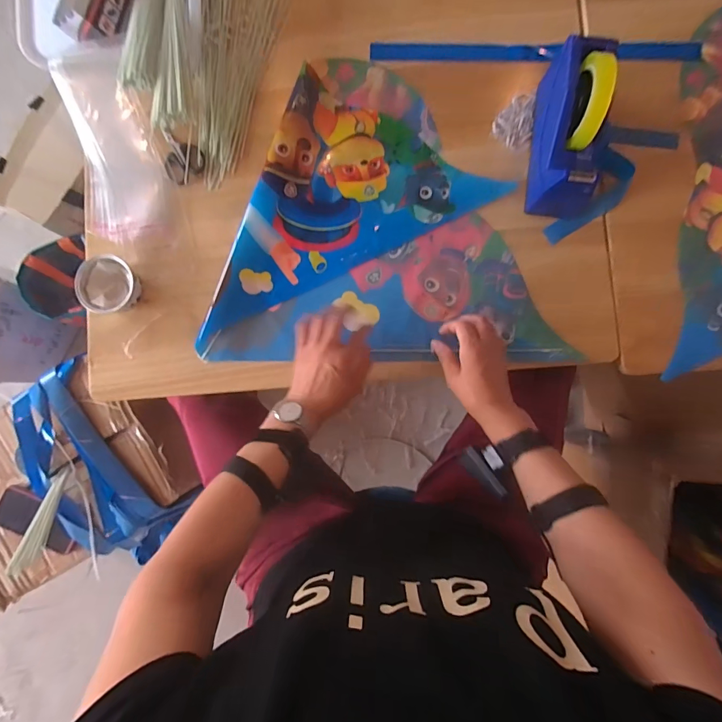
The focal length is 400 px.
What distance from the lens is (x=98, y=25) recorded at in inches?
22.08

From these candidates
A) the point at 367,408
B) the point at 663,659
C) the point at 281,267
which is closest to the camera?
the point at 663,659

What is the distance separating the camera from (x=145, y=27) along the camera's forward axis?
536 millimetres

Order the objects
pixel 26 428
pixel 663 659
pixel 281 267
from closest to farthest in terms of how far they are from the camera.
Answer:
pixel 663 659, pixel 281 267, pixel 26 428

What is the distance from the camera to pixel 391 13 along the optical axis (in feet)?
2.058

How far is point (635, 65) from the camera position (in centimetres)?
62.7

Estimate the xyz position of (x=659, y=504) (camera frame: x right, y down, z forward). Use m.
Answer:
(0.487, 0.233, 0.651)

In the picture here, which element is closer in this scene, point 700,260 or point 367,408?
point 700,260

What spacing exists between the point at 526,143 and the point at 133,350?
2.211ft

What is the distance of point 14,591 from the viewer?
2.593ft

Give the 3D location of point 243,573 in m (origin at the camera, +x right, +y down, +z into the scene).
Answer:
(-0.165, 0.300, 0.563)

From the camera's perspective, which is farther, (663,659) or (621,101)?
(621,101)

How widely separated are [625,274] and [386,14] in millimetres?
546

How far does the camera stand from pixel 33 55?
561 millimetres

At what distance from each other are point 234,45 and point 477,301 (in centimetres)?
54.6

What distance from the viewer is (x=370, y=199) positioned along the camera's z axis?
23.97 inches

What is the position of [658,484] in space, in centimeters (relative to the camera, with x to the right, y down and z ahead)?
(49.0, 20.3, 65.9)

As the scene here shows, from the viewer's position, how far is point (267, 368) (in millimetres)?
600

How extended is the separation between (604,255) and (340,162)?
1.383ft

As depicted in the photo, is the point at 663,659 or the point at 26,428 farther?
the point at 26,428

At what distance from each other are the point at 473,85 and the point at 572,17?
7.03 inches

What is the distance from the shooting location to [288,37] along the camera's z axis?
0.625m

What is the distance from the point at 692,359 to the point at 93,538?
1.101 m
